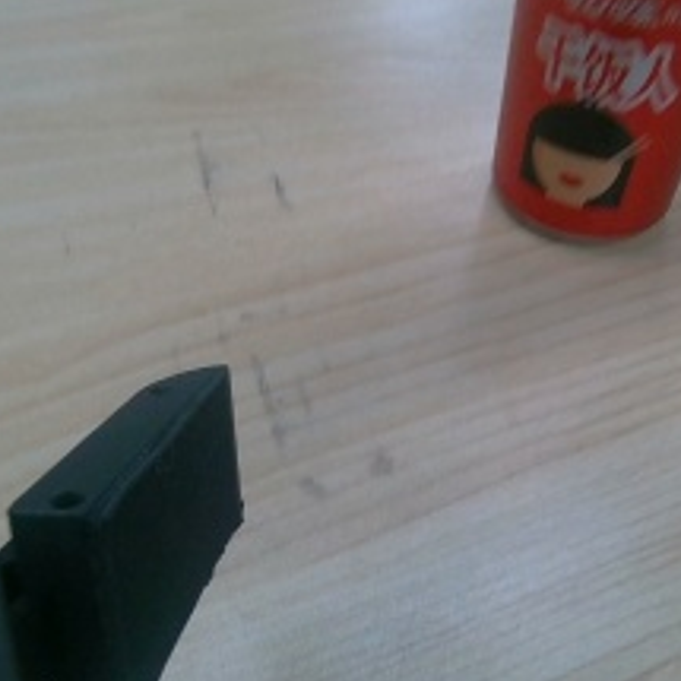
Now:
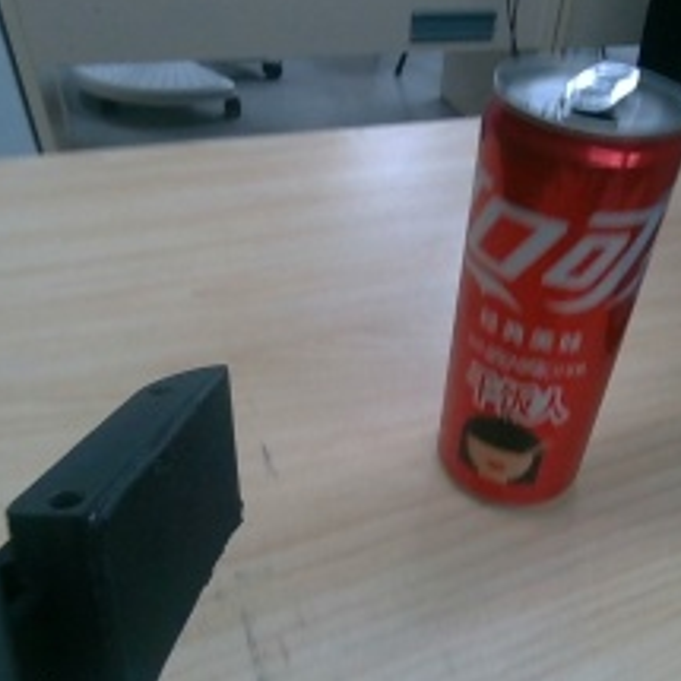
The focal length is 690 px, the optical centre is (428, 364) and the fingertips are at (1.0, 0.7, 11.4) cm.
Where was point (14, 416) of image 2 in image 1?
out of view
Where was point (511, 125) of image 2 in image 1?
out of view
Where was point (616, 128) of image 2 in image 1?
out of view
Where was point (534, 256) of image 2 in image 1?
out of view
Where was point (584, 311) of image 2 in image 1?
out of view
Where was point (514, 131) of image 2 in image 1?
out of view
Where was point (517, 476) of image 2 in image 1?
[598, 195]
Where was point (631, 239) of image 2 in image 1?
out of view
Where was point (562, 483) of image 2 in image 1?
[654, 209]
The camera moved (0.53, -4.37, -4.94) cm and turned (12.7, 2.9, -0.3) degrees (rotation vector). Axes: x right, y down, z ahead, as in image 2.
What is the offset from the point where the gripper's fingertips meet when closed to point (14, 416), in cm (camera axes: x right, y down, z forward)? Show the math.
Match in image 1: out of view, so can't triangulate
Depth ≈ 27.9 cm
Right of the camera ≈ -16.9 cm
Down from the camera ≈ 2.1 cm
From the fingertips = (right, down, depth) - fingertips = (-16.9, 2.1, 27.9) - (1.0, 0.7, 11.4) = (-17.9, 1.4, 16.5) cm
Would the fingertips close on that exact spot? no
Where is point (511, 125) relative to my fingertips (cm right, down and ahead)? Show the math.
Match in image 1: out of view, so can't triangulate
Depth ≈ 17.9 cm
Right of the camera = (x - centre x) × depth / focal length = (511 - 428) × 17.9 / 690 = 2.2 cm
Down from the camera = (y - centre y) × depth / focal length = (125 - 364) × 17.9 / 690 = -6.2 cm
From the fingertips = (right, down, depth) - fingertips = (2.2, -6.2, 17.9) - (1.0, 0.7, 11.4) = (1.2, -6.9, 6.5) cm
Would the fingertips close on that exact spot? no
